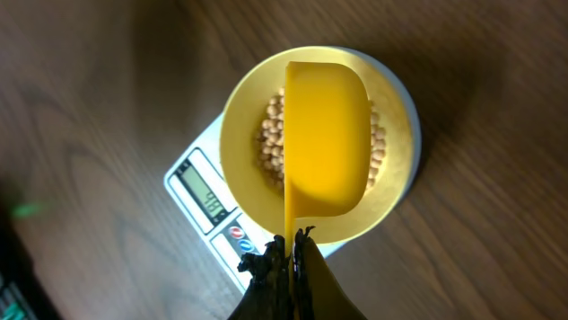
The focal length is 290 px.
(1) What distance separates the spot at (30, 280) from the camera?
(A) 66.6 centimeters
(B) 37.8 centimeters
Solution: (B)
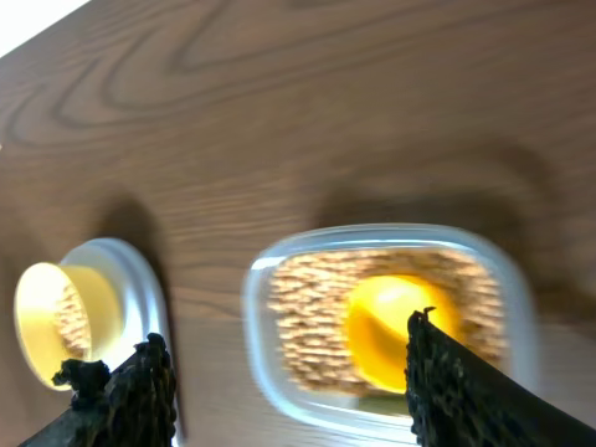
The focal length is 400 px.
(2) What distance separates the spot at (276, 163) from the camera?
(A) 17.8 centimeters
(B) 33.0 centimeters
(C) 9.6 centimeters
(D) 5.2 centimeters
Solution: (B)
